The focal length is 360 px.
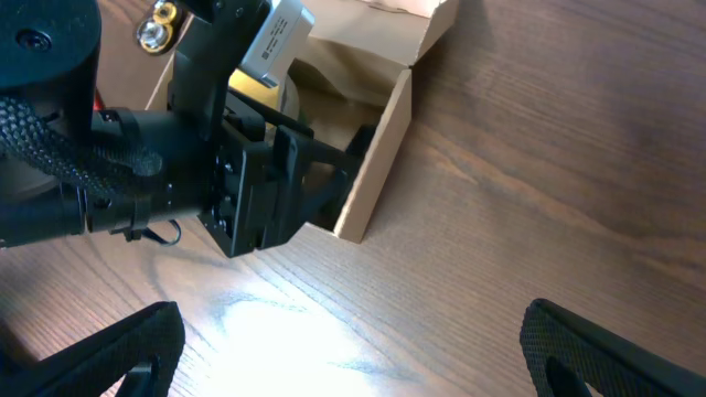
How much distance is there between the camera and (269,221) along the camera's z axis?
0.190m

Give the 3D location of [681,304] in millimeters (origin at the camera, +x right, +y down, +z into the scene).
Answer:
(268, 88, 287)

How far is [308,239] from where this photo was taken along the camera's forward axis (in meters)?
0.350

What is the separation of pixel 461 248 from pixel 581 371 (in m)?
0.260

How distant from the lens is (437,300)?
320 mm

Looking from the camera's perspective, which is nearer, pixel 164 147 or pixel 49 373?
pixel 49 373

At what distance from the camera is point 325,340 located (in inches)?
12.99

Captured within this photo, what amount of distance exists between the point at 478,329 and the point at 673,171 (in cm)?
21.6

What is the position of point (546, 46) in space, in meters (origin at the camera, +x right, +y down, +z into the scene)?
(0.191, -0.145, 0.344)

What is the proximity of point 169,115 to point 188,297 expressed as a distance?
24.3 cm

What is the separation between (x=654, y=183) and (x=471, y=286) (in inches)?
7.10

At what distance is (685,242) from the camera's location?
0.295 meters

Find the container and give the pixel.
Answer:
[381,165]

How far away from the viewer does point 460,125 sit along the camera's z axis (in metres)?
0.344

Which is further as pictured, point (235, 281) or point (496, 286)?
point (235, 281)

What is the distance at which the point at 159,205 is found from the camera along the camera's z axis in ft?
0.552

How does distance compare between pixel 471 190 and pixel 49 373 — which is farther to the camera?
pixel 471 190

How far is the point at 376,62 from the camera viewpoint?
26.8cm
